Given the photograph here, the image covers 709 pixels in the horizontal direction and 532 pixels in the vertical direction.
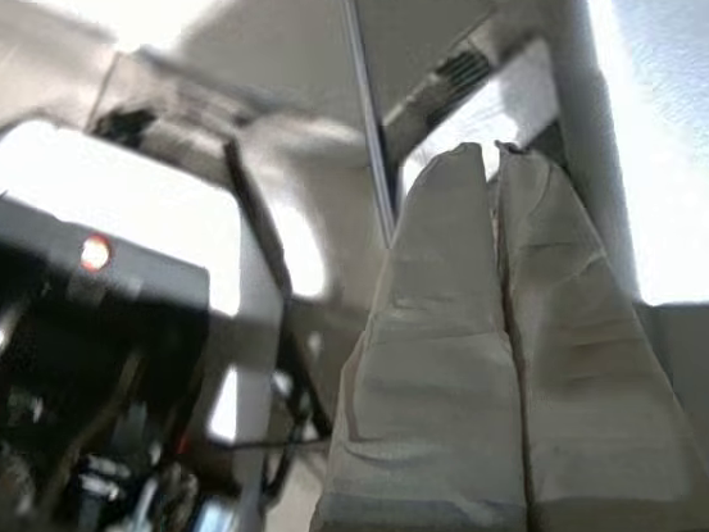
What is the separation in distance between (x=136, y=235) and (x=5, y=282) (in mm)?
158

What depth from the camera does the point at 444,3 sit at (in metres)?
0.367

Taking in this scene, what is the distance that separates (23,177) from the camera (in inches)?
37.89

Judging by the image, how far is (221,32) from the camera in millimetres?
363

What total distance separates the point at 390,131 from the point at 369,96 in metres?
0.018

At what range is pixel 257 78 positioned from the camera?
0.365 meters

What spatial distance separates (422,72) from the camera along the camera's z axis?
37.0cm

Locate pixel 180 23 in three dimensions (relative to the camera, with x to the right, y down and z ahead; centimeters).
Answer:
(-7.7, -10.7, 36.1)

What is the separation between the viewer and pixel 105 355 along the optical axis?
1.005 metres

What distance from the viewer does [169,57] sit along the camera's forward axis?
0.362 metres

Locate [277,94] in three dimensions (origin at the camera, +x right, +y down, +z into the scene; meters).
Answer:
(-0.034, -0.077, 0.366)

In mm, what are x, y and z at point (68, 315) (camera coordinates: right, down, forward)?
(-336, 57, 993)

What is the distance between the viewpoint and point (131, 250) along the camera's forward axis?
0.990 m

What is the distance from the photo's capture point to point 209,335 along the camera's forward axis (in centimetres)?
101.0
